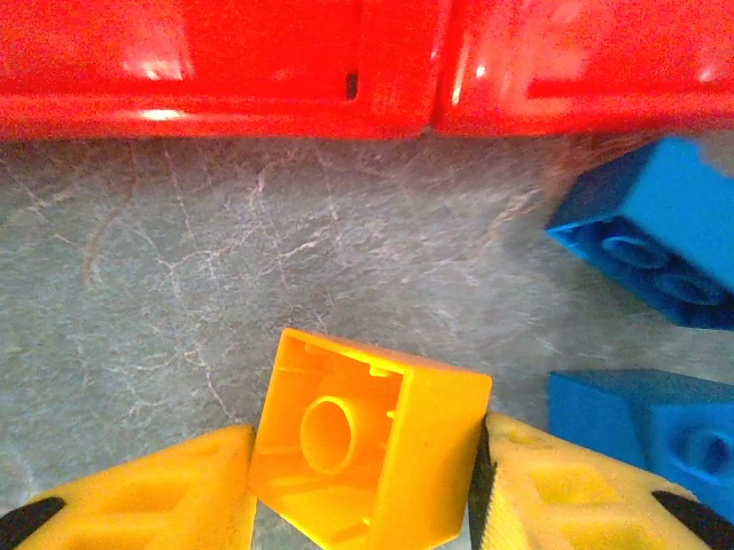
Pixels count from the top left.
### Tell me the distance from the viewpoint to the yellow brick at (380, 430). Write numbers in words.
eighty millimetres

### Tell me the distance from the viewpoint to the bins at (229, 69). Write numbers in words.
seventy-seven millimetres

### Tell me the distance from the viewpoint to the point at (601, 237). Write numbers in words.
one hundred fifteen millimetres

### Tell me the distance from the viewpoint to the point at (525, 328). Write numbers in words.
one hundred twenty millimetres

